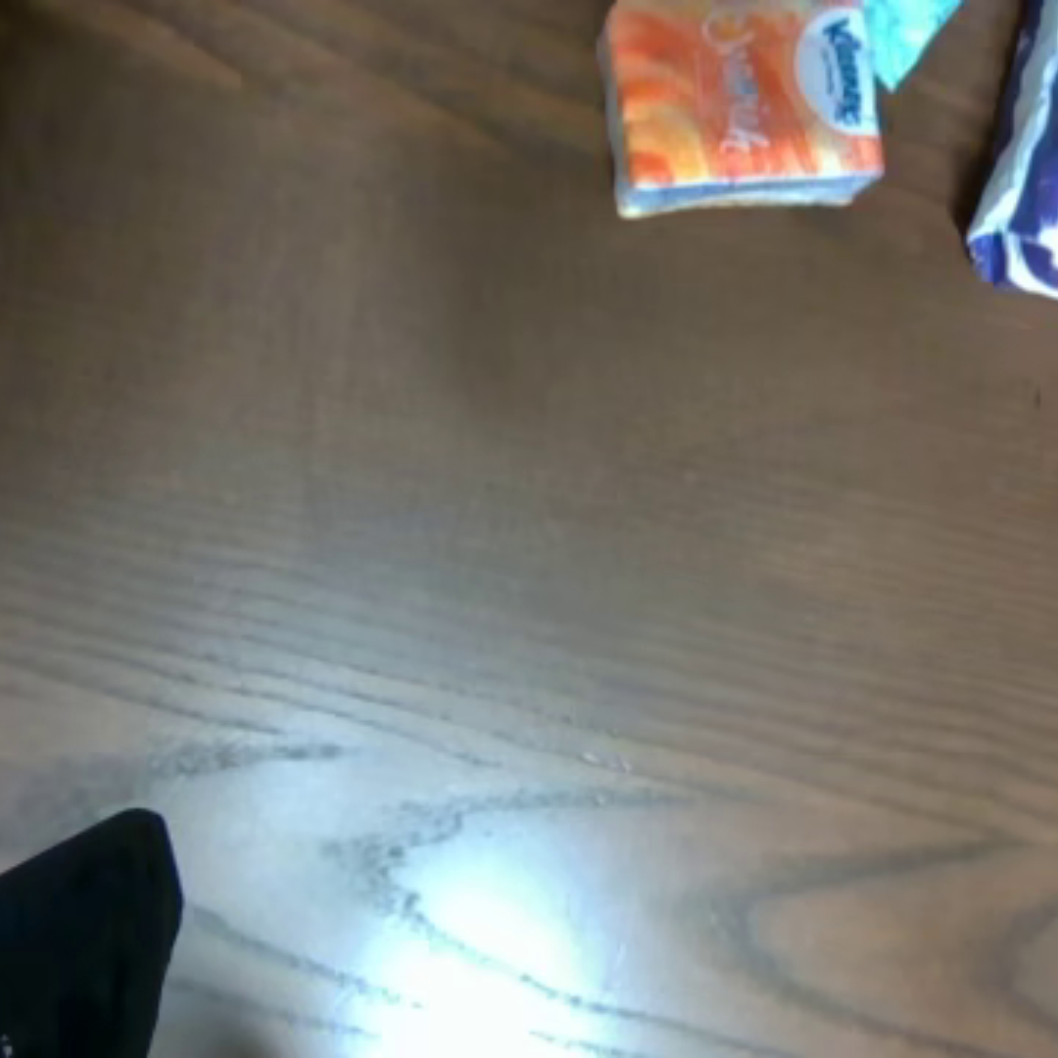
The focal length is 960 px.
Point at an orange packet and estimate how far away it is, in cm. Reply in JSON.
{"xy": [739, 74], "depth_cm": 25.0}
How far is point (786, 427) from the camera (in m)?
0.30
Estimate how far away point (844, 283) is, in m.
0.30
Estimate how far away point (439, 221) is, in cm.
27.5
